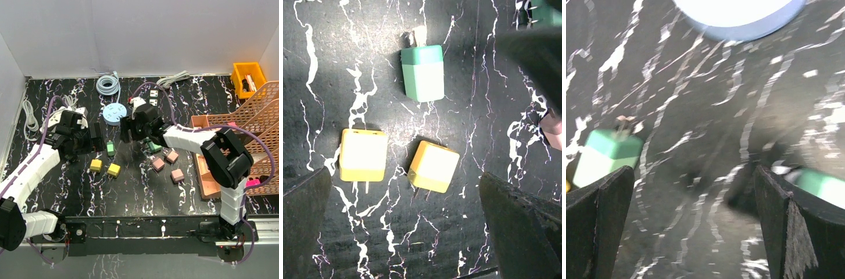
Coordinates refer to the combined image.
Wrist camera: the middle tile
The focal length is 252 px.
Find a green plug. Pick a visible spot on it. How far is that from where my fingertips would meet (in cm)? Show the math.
Where the fingertips would meet: pixel (402, 171), depth ~ 14.9 cm
Green plug: pixel (422, 72), depth ~ 20.8 cm
Forward = object depth - fingertip depth = 20.8 - 14.9 = 5.9 cm
Right of the fingertips ~ 1.5 cm
Down from the fingertips ~ -7.5 cm
Distance = sqrt(forward**2 + right**2 + down**2) = sqrt(5.9**2 + 1.5**2 + (-7.5)**2) = 9.7 cm
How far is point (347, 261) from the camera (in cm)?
28.4
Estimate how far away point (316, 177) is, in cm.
12.7
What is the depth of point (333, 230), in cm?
26.8
